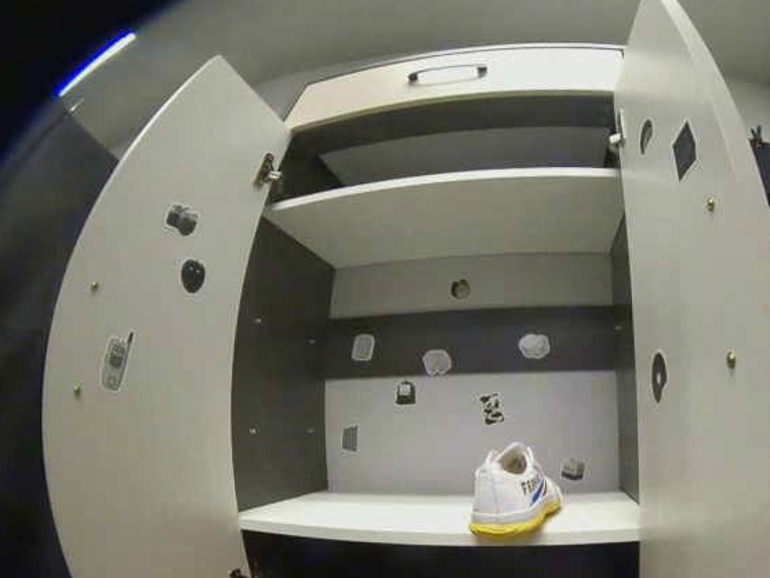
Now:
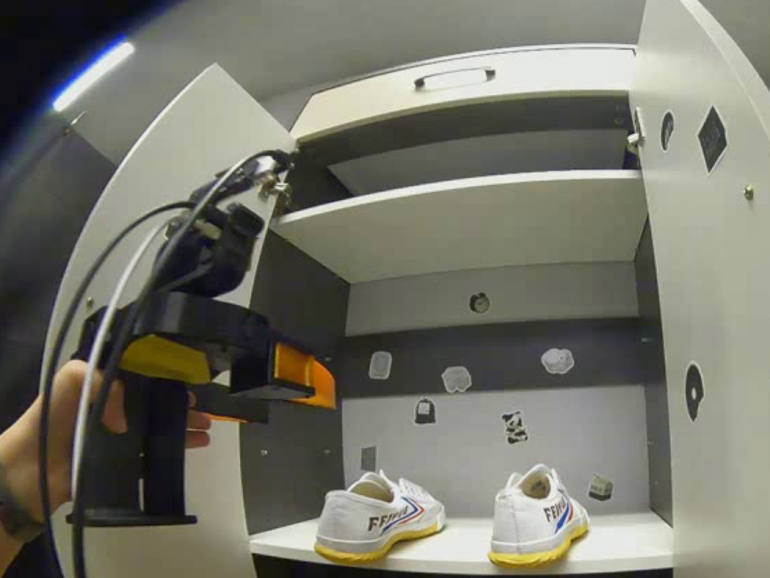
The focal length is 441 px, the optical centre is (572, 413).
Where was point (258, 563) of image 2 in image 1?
[247, 539]
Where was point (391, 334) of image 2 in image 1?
[374, 318]
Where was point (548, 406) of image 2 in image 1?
[524, 389]
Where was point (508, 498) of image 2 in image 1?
[487, 472]
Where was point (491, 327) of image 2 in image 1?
[471, 313]
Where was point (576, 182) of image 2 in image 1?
[557, 179]
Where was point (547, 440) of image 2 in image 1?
[522, 422]
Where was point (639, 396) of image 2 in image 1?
[611, 381]
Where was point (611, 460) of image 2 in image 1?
[584, 441]
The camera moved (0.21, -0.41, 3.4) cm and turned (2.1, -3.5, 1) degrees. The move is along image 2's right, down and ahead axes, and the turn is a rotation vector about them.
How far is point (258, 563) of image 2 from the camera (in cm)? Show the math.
In image 1: (247, 539)
Lens distortion: too large to triangulate
Estimated depth ≈ 40.3 cm
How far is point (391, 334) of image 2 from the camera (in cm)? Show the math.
In image 1: (374, 318)
Lens distortion: too large to triangulate
Estimated depth ≈ 69.3 cm
